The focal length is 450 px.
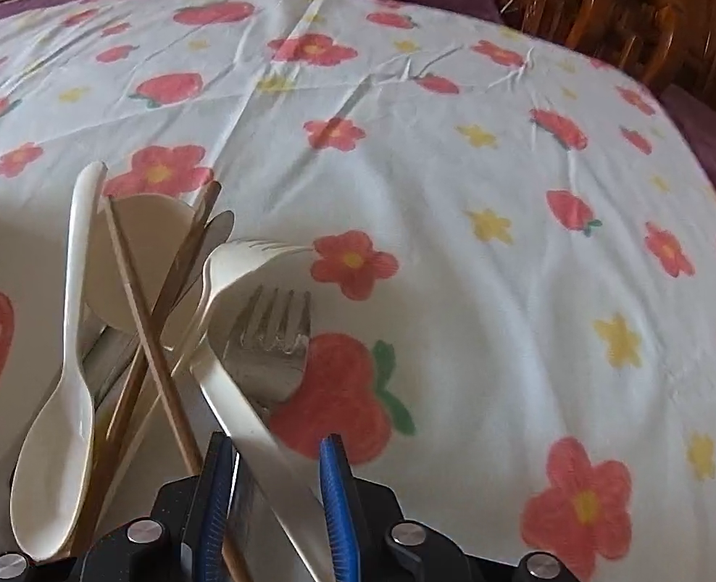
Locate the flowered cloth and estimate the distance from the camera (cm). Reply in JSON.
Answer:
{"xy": [496, 212], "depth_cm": 22.3}

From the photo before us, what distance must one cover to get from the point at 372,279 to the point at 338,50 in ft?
0.753

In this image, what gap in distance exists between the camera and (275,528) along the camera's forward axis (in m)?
0.123

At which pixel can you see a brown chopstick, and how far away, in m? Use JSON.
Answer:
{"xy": [170, 386], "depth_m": 0.122}

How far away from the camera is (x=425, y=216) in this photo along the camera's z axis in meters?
0.212

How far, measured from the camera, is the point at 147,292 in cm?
13.9

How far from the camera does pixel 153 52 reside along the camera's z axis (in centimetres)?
30.0

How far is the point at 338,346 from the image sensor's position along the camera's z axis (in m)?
0.164

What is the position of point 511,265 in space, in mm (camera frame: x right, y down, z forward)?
(73, -13, 202)

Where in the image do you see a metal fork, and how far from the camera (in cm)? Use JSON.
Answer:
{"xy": [272, 343], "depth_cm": 15.0}

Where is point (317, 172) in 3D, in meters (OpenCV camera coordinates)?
(-0.019, -0.060, 0.221)

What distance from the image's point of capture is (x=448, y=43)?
0.361 metres

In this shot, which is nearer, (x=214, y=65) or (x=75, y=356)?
(x=75, y=356)

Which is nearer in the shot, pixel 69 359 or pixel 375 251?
pixel 69 359

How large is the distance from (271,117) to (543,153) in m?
0.174

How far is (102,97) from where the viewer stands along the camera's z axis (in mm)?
255

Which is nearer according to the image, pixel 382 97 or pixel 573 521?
pixel 573 521

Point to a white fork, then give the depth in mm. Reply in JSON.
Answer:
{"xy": [235, 277], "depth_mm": 143}

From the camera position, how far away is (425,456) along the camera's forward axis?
144 millimetres

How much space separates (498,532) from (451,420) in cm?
4.4

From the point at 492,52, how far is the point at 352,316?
33.5 cm
